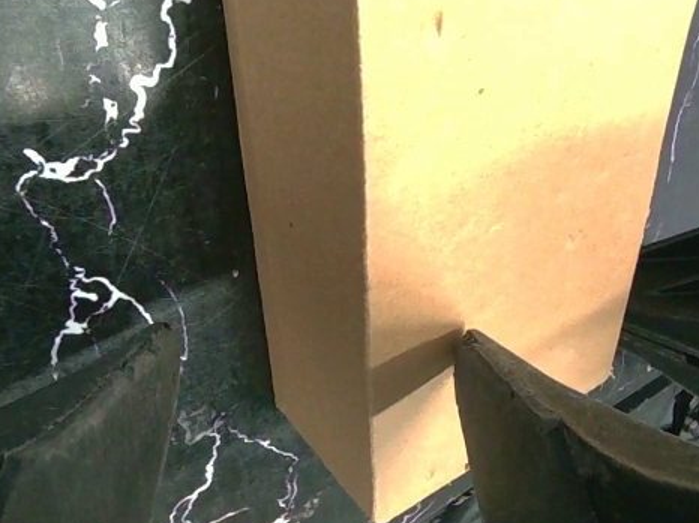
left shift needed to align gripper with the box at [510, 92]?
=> no
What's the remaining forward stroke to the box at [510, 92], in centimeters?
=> 2 centimeters
